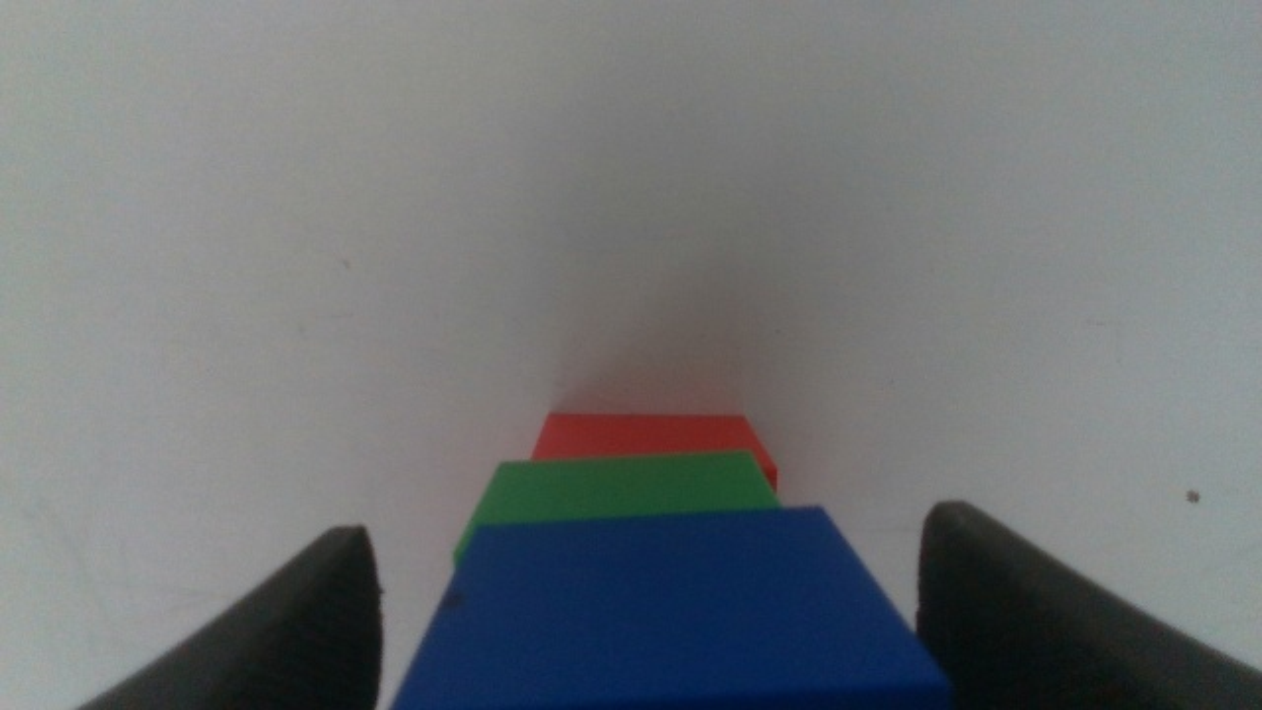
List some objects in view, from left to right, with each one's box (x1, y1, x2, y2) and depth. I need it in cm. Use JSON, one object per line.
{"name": "green block", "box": [454, 452, 779, 562], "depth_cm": 17.0}
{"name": "red block", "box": [532, 412, 777, 489], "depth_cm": 20.5}

